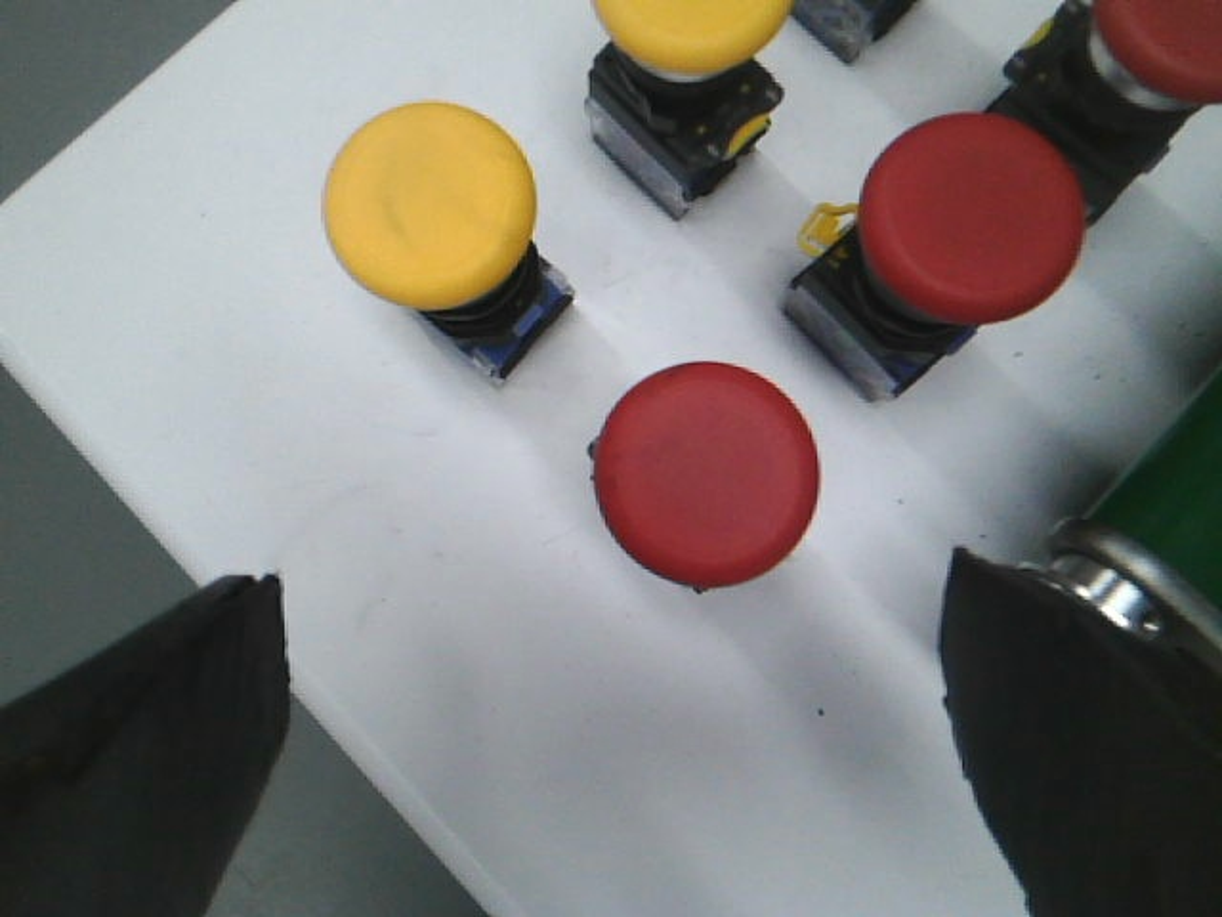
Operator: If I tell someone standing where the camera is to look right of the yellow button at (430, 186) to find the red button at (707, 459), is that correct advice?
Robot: Yes
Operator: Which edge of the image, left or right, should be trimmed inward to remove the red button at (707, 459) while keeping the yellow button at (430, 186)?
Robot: Right
